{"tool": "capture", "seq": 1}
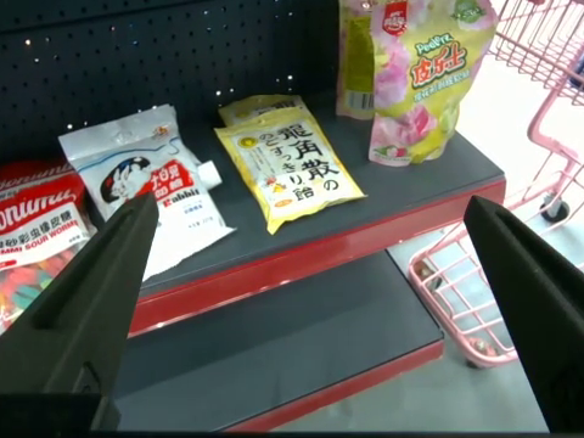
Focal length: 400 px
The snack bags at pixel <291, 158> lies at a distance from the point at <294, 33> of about 8.3 inches.
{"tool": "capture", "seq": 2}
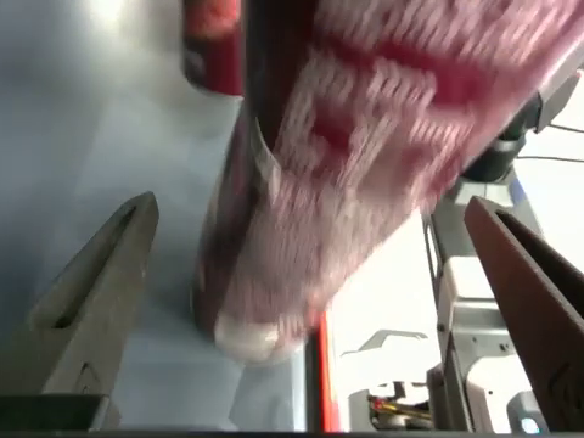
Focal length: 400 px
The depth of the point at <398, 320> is 41.9 inches.
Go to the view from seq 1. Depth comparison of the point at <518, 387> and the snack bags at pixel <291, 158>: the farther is the point at <518, 387>.
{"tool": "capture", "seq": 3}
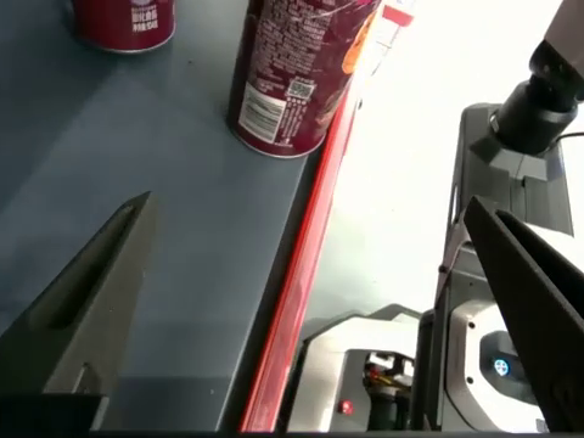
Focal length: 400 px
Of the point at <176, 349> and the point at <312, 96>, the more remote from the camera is the point at <312, 96>.
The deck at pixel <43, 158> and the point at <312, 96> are 5.8 inches apart.
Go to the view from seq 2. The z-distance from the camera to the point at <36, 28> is 11.5 inches.
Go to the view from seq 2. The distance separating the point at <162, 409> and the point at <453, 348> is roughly 14.4 inches.
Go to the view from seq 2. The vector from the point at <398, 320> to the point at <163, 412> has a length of 38.4 inches.
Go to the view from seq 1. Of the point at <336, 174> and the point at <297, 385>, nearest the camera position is the point at <336, 174>.
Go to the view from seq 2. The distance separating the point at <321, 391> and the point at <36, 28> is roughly 12.6 inches.
